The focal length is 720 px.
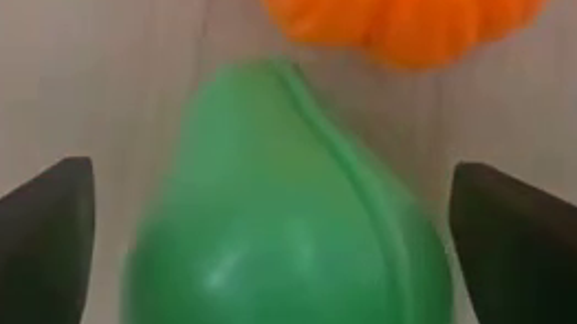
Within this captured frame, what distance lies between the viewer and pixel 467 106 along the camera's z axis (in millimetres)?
131

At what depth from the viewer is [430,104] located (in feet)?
0.432

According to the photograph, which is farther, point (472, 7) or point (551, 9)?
point (551, 9)

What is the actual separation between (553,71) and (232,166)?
0.063 metres

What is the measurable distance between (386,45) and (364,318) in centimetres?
3.9

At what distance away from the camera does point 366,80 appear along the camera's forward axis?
0.131 meters

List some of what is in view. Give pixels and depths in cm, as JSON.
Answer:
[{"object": "green pear", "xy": [282, 272], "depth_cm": 9.4}]

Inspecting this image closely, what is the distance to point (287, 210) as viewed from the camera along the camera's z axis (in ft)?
0.317

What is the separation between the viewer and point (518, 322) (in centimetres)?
9.5

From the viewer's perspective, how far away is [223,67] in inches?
4.82

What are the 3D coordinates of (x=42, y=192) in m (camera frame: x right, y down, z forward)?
(-0.030, 0.004, 0.085)

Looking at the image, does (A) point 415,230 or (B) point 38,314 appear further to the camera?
(A) point 415,230

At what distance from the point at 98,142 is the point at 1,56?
0.083ft

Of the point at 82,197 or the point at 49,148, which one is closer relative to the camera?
the point at 82,197

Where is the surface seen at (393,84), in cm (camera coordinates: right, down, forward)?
(1.9, -1.4, 13.1)

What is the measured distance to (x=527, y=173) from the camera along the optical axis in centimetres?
13.3

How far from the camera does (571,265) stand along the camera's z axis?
0.084 metres
